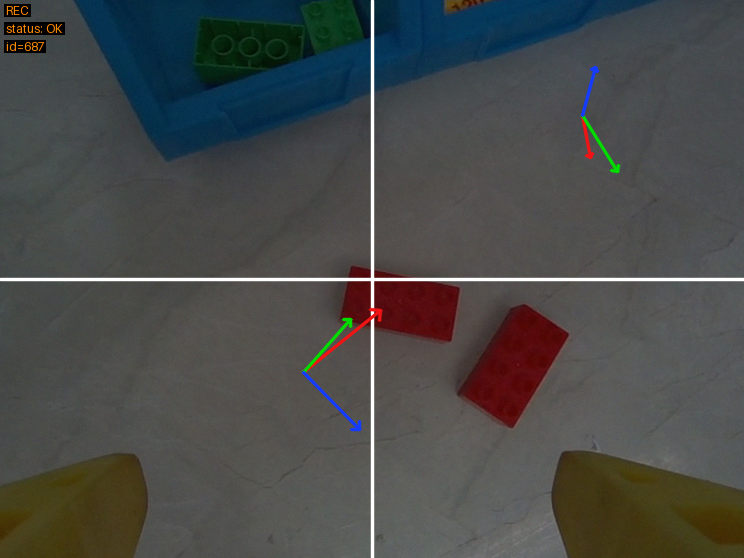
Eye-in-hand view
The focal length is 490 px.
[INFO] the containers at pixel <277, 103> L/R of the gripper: Left
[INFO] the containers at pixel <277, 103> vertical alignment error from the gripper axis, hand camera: Up by 4.8 cm
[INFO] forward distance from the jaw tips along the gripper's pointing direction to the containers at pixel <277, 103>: 21.7 cm
